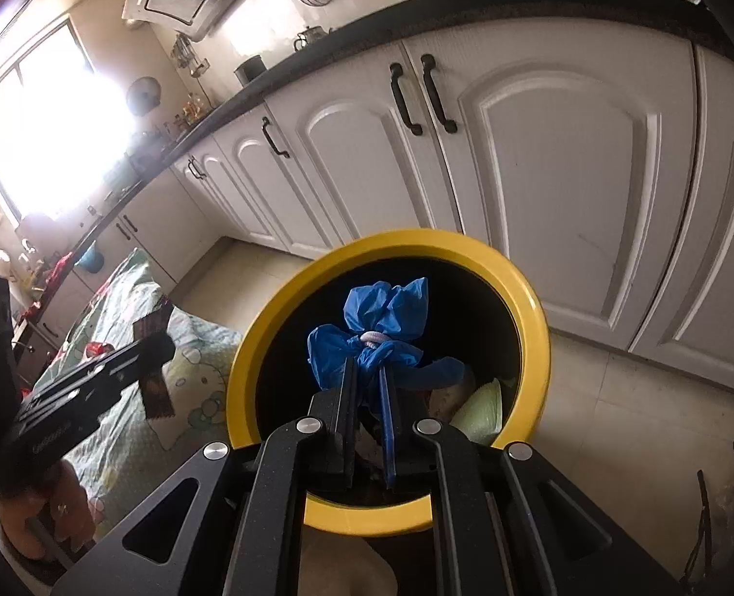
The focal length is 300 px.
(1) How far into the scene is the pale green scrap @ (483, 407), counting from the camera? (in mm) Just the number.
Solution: 274
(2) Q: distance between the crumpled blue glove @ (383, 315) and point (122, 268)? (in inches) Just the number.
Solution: 29.6
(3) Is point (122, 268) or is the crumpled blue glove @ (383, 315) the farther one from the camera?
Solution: point (122, 268)
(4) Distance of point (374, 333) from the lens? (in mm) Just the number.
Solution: 134
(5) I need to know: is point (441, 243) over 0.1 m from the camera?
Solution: yes
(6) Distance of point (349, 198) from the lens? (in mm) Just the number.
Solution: 691
